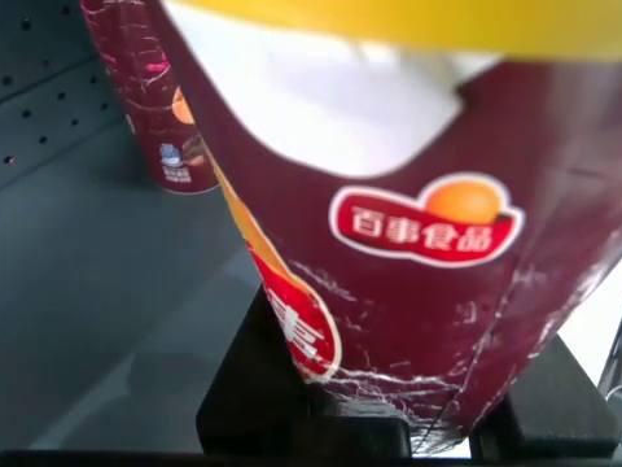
Camera-to-spot at (125, 170) range?
A. 25.5 in B. 9.2 in C. 18.1 in D. 12.9 in
Answer:
D
Camera-to-spot at (69, 149) range?
A. 6.4 in B. 13.0 in
Answer:
B
Camera-to-spot at (25, 191) range?
A. 8.2 in B. 12.1 in
Answer:
B
Camera-to-spot at (223, 315) range?
A. 1.4 in B. 2.7 in C. 5.5 in D. 10.8 in
Answer:
D
Camera-to-spot at (153, 69) range?
A. 9.3 in B. 16.9 in
Answer:
A
